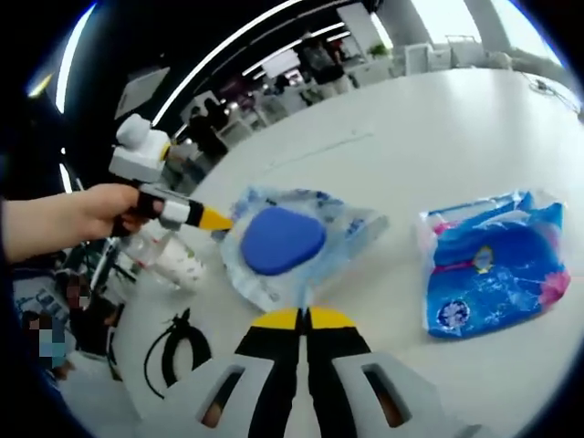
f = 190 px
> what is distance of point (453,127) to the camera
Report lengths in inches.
8.1 in
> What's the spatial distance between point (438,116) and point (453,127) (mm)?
60 mm
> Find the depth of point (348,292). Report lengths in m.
0.142 m
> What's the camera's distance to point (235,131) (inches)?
95.3 in
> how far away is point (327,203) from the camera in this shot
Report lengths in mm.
177 mm
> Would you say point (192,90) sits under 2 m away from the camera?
no
